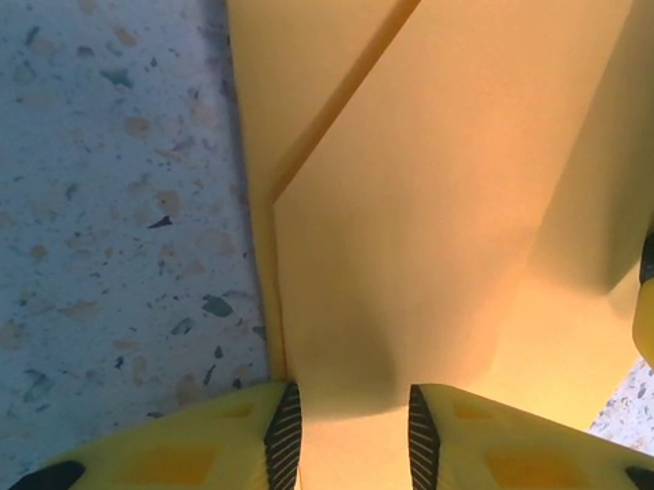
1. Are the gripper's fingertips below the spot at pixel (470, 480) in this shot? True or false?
False.
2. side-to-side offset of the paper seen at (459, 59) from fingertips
Taken left-right from the claw, the paper seen at (459, 59) is located 1.7 centimetres right.
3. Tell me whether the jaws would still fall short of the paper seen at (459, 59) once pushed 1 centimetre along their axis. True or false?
true
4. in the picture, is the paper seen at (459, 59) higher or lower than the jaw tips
In the picture, the paper seen at (459, 59) appears higher than the jaw tips.
